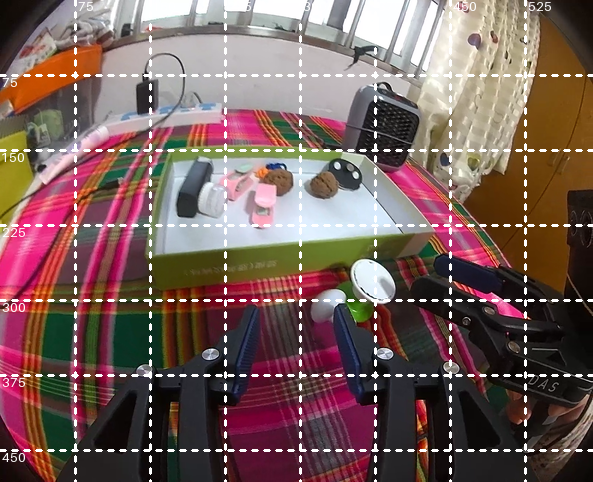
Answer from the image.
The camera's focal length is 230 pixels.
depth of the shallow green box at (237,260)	134 mm
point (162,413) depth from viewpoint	54 mm
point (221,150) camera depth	212 mm
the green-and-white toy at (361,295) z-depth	132 mm
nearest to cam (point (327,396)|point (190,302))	point (327,396)
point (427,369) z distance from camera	69 mm
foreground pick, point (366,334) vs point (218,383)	point (218,383)
